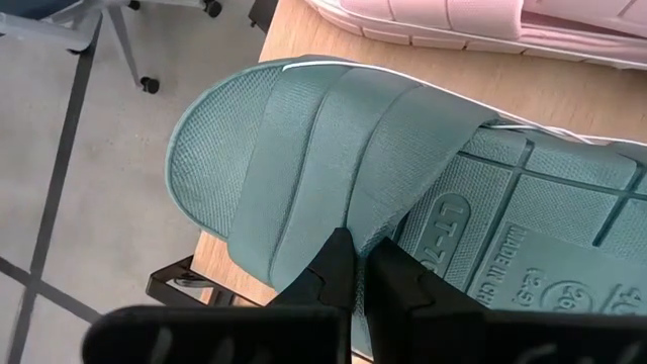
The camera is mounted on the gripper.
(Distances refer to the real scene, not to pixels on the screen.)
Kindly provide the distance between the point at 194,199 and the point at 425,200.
3.4 inches.
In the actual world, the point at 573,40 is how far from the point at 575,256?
3.2 inches.
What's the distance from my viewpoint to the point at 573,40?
4.7 inches.
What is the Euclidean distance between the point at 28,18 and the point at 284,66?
44.9 inches.
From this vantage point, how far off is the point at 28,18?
33.7 inches.
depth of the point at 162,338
1.4 inches.
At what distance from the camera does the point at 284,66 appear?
4.5 inches.
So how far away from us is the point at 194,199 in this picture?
5.0 inches.
